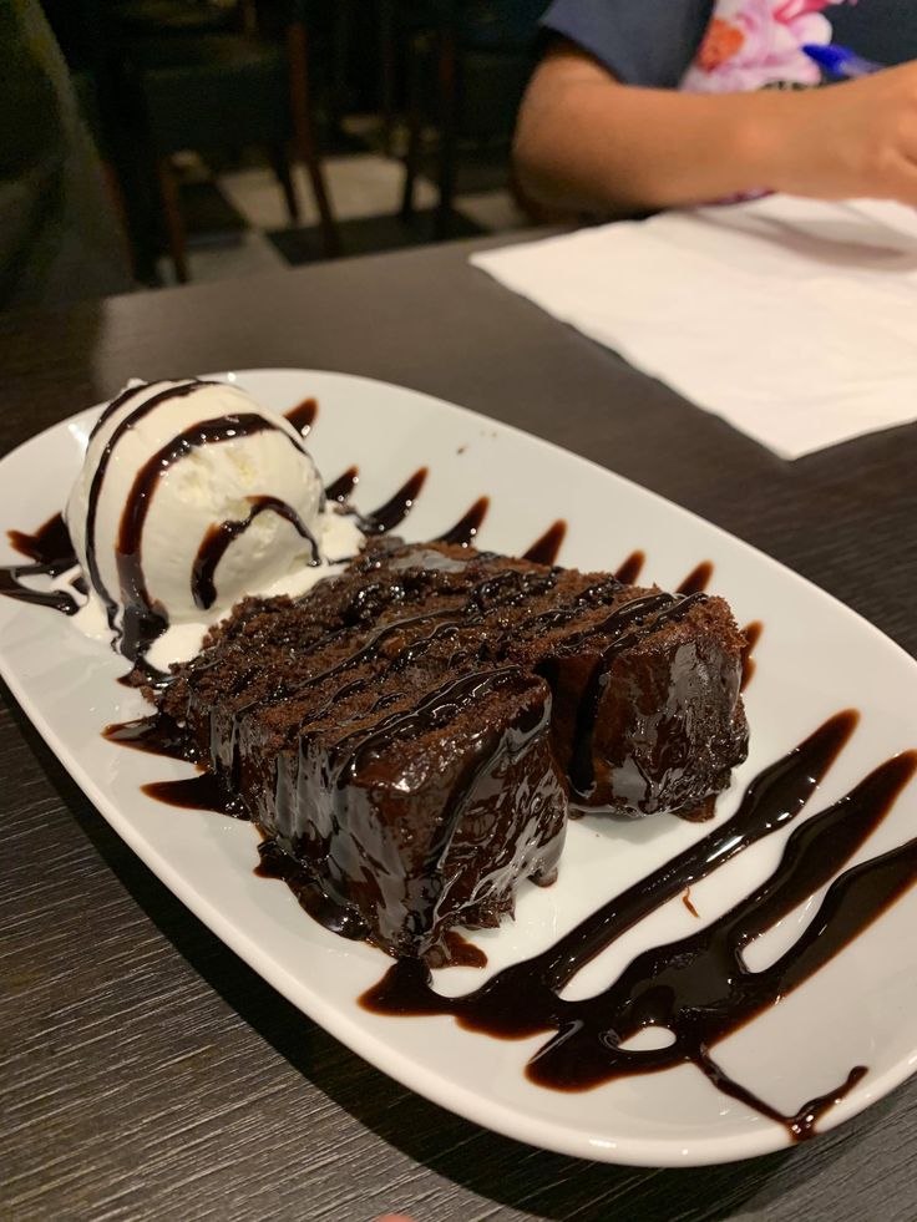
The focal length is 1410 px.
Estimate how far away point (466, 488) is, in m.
0.342
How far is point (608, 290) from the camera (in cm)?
42.1
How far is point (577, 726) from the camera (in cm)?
27.0
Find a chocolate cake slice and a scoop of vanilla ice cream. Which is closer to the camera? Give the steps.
Chocolate cake slice: at (456, 725), depth ≈ 25.0 cm
Scoop of vanilla ice cream: at (192, 501), depth ≈ 31.2 cm
Depths: 25.0 < 31.2
Answer: chocolate cake slice
